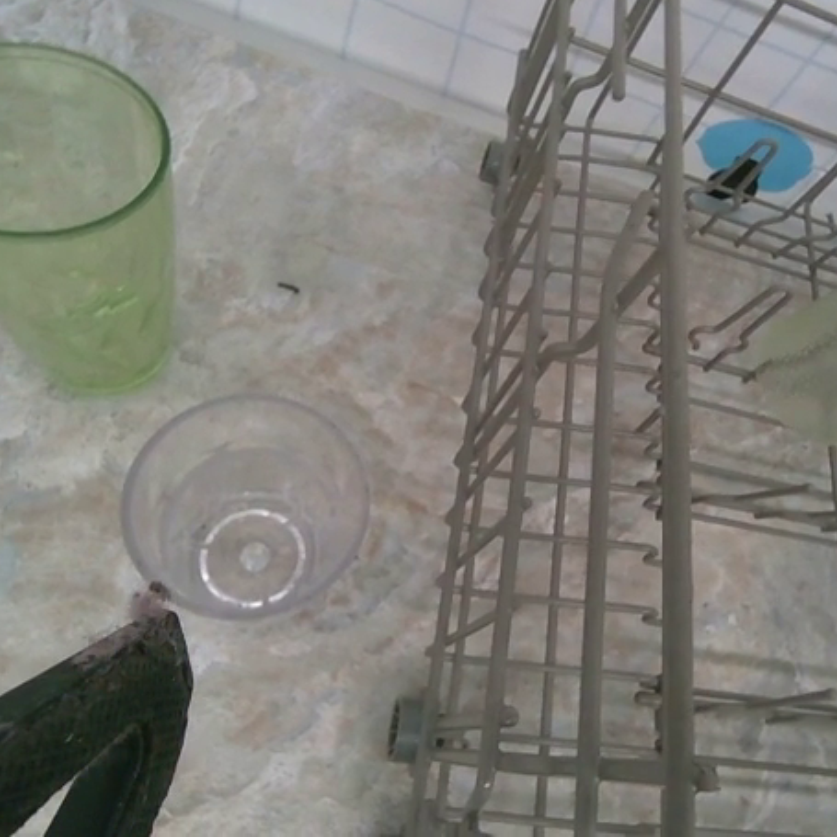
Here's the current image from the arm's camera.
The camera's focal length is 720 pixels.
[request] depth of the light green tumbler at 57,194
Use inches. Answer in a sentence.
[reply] The camera is 11.3 inches from the light green tumbler at 57,194.
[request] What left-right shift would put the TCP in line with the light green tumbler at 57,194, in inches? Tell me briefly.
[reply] Should be 7.6 inches to the left.
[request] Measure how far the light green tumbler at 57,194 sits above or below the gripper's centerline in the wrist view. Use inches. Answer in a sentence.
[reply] Go 0.5 inches up.
